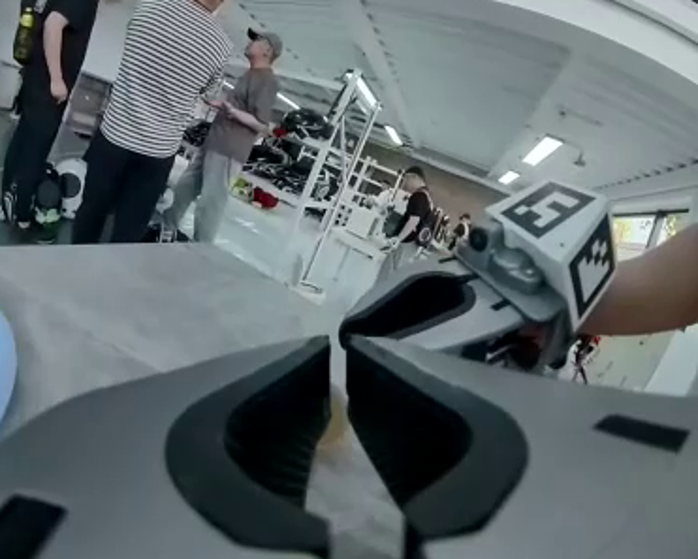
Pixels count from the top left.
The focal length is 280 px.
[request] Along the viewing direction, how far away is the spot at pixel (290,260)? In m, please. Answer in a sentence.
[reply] The photo places the spot at pixel (290,260) at a depth of 2.10 m.
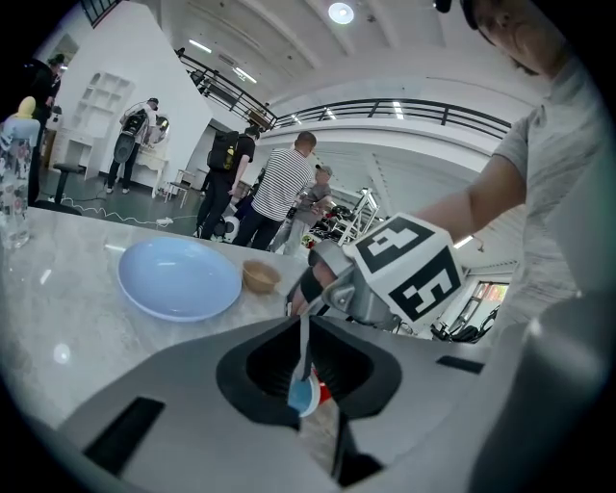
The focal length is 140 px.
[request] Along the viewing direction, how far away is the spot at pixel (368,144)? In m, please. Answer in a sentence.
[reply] The photo places the spot at pixel (368,144) at a depth of 1.82 m.
